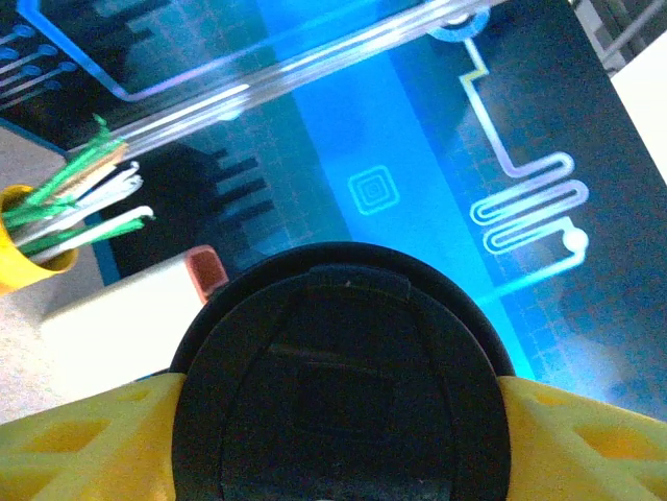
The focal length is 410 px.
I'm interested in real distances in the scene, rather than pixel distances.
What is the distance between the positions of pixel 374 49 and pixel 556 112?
0.339 meters

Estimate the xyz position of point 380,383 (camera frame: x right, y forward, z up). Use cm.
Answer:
(1.0, 8.5, -2.8)

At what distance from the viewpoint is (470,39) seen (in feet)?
2.393

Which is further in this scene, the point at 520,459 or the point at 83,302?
the point at 83,302

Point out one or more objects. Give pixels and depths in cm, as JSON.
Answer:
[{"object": "black lid", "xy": [334, 376], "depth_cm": 8.6}]

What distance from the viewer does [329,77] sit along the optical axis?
2.444ft

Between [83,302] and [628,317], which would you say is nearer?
[83,302]

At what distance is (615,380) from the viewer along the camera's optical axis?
0.641 metres

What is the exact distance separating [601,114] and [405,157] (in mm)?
344

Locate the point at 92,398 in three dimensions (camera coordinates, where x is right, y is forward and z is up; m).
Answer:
(-0.046, 0.077, -0.029)

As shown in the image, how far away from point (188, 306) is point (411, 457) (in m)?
0.444

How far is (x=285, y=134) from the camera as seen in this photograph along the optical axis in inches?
29.12

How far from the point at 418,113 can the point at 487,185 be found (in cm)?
17.6

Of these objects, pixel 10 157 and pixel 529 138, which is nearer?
pixel 10 157

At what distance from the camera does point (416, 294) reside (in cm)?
8.9

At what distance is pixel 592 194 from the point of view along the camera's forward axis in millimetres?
679

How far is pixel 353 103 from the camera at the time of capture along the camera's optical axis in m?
0.735

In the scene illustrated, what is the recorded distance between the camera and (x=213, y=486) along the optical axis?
8.5 cm
